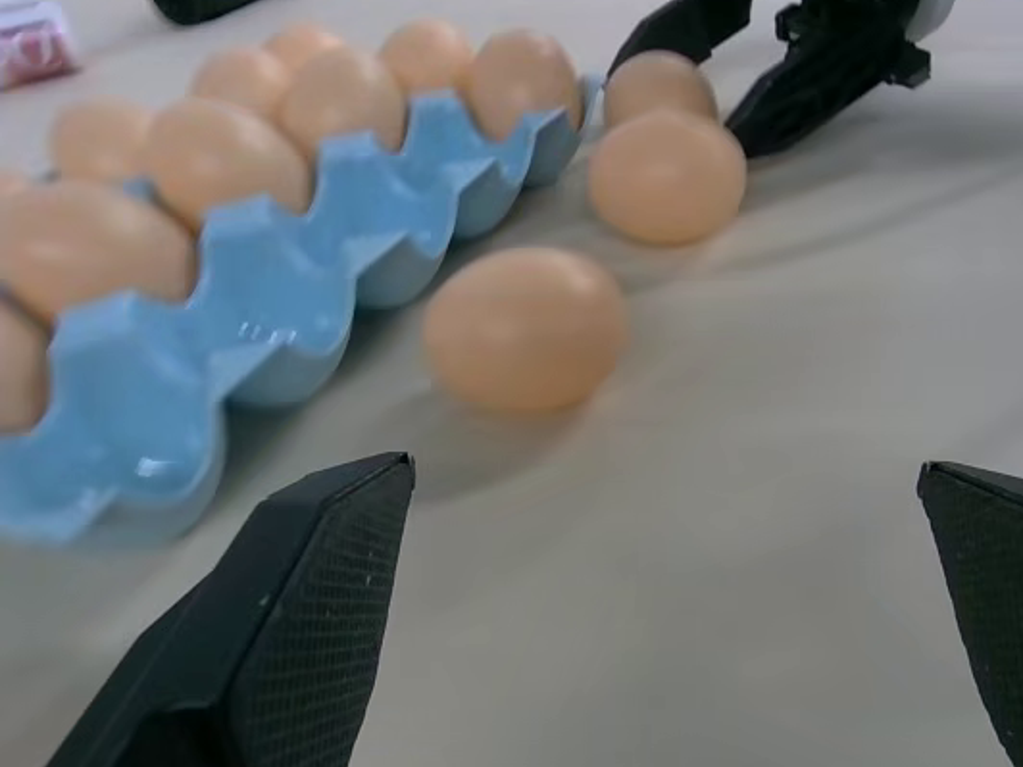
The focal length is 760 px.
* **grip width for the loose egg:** 4.8 centimetres
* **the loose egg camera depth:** 17.0 centimetres
